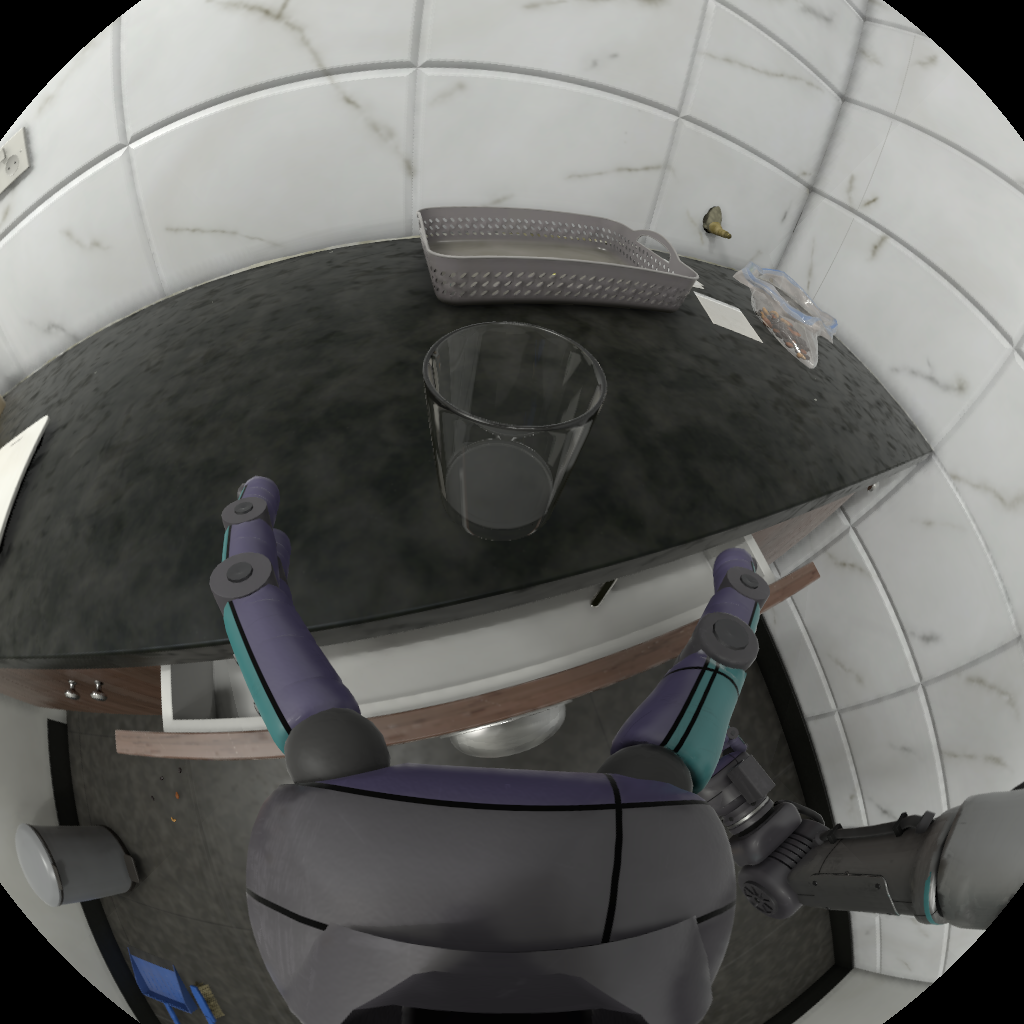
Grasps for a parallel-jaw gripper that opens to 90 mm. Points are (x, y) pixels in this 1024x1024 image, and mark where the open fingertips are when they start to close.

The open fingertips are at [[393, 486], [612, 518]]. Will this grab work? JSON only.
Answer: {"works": false, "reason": "slips"}

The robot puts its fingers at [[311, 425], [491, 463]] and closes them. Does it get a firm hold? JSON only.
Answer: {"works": false, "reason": "finger_hits_object"}

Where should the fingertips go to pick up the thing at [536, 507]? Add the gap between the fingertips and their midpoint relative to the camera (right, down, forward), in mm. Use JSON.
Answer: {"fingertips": [[418, 405], [600, 431]], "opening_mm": 90, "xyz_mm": [-1, -46, 179]}

